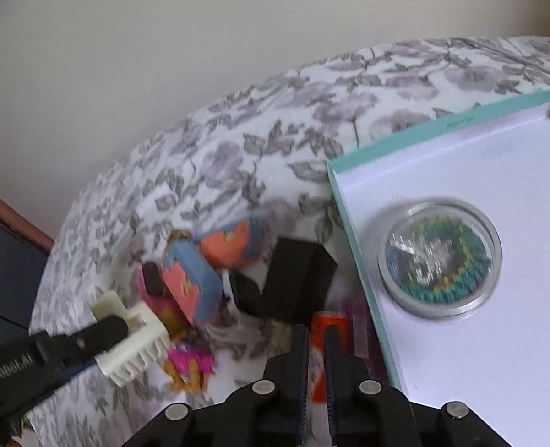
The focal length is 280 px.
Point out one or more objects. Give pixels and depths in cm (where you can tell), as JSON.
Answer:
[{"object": "round clear-lidded tin", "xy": [439, 256]}, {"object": "purple tube", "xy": [359, 329], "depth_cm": 14.9}, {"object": "teal-rimmed white tray", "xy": [352, 209]}, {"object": "orange tube", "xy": [318, 324]}, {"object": "black charger cube", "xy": [292, 284], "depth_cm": 15.5}]

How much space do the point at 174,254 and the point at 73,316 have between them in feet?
1.06

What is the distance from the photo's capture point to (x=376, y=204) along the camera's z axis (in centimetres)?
19.7

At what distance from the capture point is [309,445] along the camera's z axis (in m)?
0.13

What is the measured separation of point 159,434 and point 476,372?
15.2 cm

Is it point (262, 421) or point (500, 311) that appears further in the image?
point (500, 311)

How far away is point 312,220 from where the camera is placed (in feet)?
0.72

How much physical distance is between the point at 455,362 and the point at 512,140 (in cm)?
18.1

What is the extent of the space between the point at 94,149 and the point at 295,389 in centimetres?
77.2

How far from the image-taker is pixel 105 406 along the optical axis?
0.772 ft

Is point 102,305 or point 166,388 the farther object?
point 166,388

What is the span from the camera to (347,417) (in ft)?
0.20

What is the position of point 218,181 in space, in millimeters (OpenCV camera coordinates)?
(-65, -49, 316)

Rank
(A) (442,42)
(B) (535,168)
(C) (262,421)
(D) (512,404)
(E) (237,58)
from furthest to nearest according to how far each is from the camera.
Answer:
1. (E) (237,58)
2. (A) (442,42)
3. (B) (535,168)
4. (D) (512,404)
5. (C) (262,421)

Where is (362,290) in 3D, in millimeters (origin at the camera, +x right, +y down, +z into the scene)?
(56, 42, 171)

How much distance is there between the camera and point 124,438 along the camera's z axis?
0.656ft

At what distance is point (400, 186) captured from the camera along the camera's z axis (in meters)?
0.20

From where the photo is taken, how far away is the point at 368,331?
0.14 m
